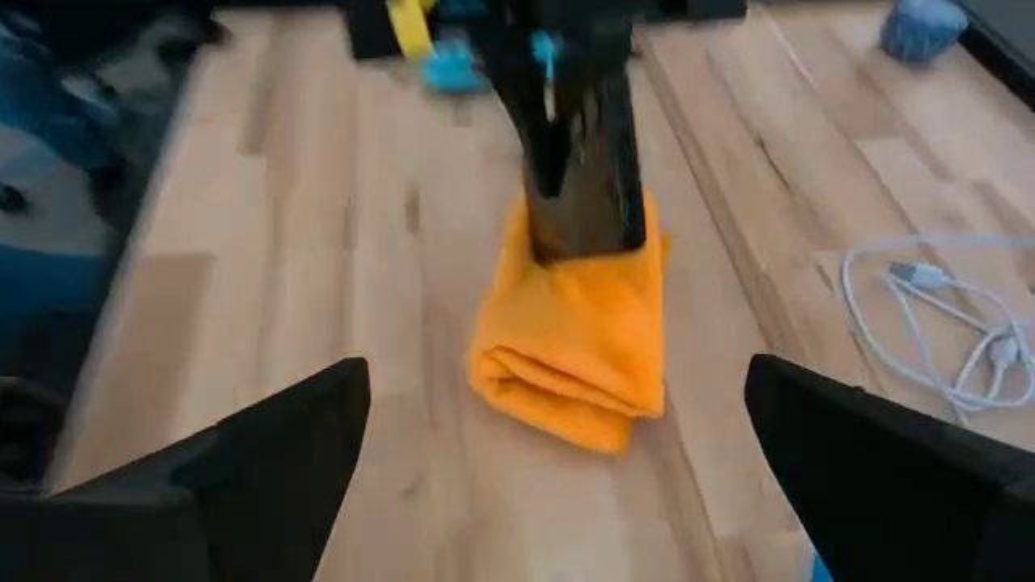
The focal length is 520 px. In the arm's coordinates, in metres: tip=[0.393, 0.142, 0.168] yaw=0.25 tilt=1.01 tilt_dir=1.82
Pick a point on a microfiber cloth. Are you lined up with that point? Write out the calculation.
Microfiber cloth: at (566, 346)
Spot straight below the gripper: (532, 555)
Error right in the picture ≈ 0.018 m
Error up in the picture ≈ 0.094 m
Picture right, in the arm's axes = (cos(yaw), sin(yaw)) = (cos(0.25), sin(0.25)) = (0.969, 0.247)
Picture up, in the arm's axes = (-sin(yaw), cos(yaw)) = (-0.247, 0.969)
Move = error right × picture right + error up × picture up = 0.018 × (0.969, 0.247) + 0.094 × (-0.247, 0.969) = (-0.006, 0.096) m
Goal = tip + move = (0.393, 0.142) + (-0.006, 0.096) = (0.387, 0.238) m
Length of the move = √((-0.006)² + 0.096²) = 0.096 m
Lined up (within 0.02 m)? 0.096 ≥ 0.02, so no
